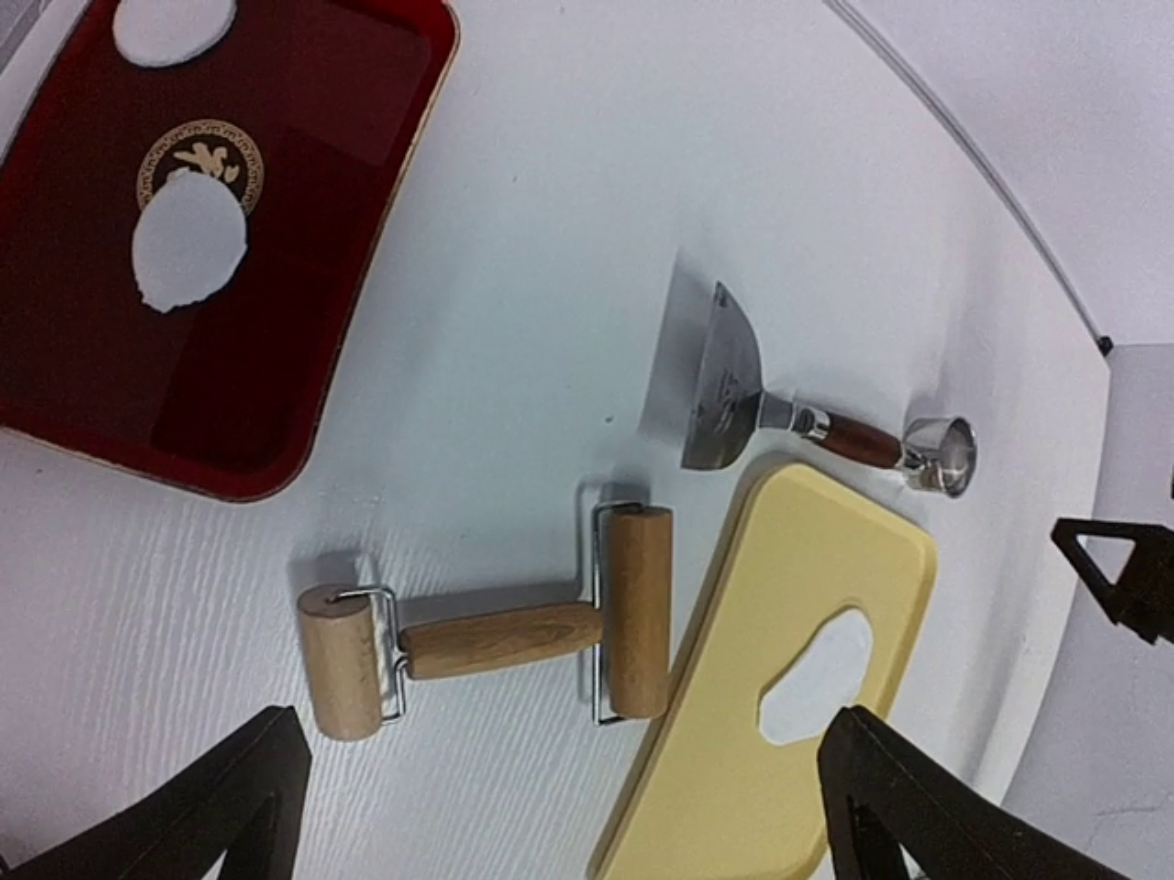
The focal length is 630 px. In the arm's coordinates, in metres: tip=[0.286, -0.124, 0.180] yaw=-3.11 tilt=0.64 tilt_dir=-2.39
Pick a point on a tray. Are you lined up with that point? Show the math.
Tray: pixel (367, 220)
Spot straight below the gripper: (367, 536)
Gap right in the image ≈ -0.001 m
Gap up in the image ≈ 0.133 m
Image right, in the arm's axes = (cos(yaw), sin(yaw)) = (cos(-3.11), sin(-3.11)) = (-1.000, -0.032)
Image up, in the arm's axes = (-sin(yaw), cos(yaw)) = (0.032, -1.000)
Move = gap right * image right + gap up * image up = -0.001 * (-1.000, -0.032) + 0.133 * (0.032, -1.000) = (0.005, -0.133) m
Goal = tip + move = (0.286, -0.124) + (0.005, -0.133) = (0.291, -0.257) m
Distance to move = sqrt(0.005^2 + (-0.133)^2) = 0.133 m
Lined up (within 0.02 m)? 0.133 >= 0.02, so no
